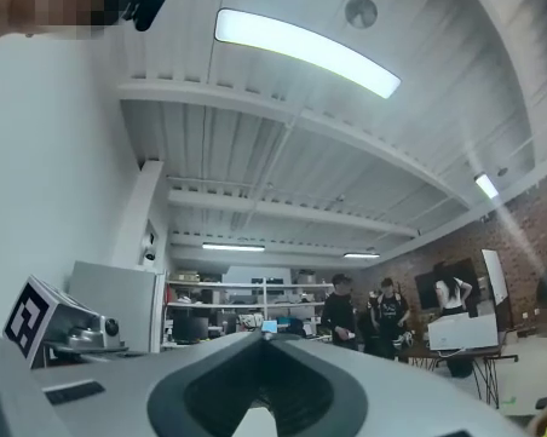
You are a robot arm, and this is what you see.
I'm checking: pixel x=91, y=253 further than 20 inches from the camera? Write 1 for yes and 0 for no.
1
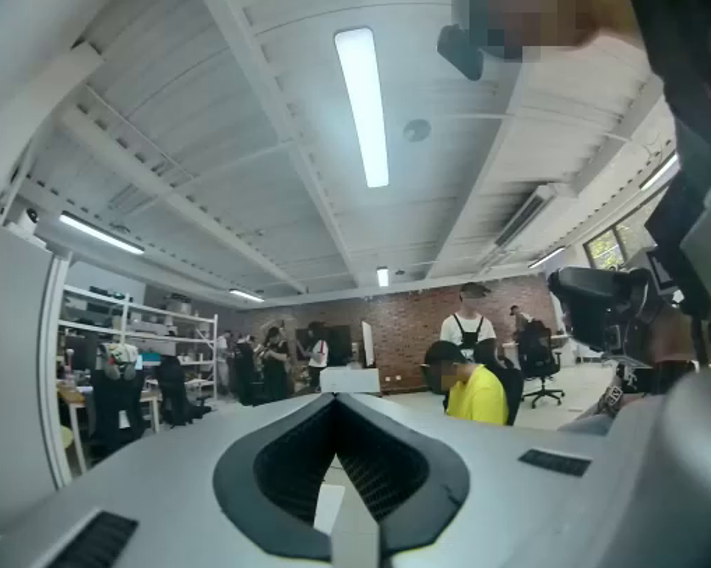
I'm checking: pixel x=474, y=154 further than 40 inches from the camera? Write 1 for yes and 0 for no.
1
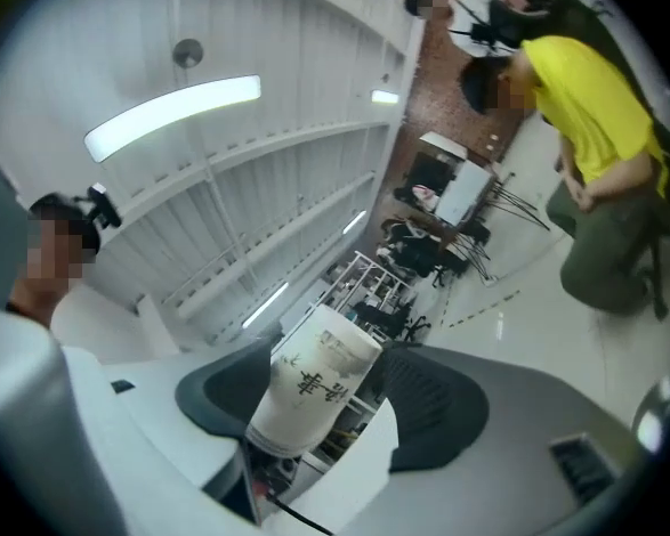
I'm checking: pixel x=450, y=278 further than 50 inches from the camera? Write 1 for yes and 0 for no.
1
